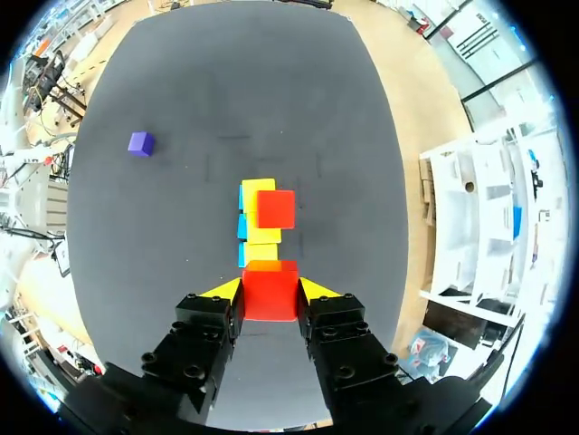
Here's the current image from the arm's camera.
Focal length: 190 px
Where along the depth axis is the red cube at pixel [270, 294], counting from the camera? [inches] Reply in plain English.
That's 3.8 in.
Where along the depth axis is the surface at [147, 343], counting from the camera? [inches] Reply in plain English.
That's 8.6 in.
Where along the depth axis is the surface at [137, 130], counting from the camera? [inches] Reply in plain English.
That's 9.4 in.
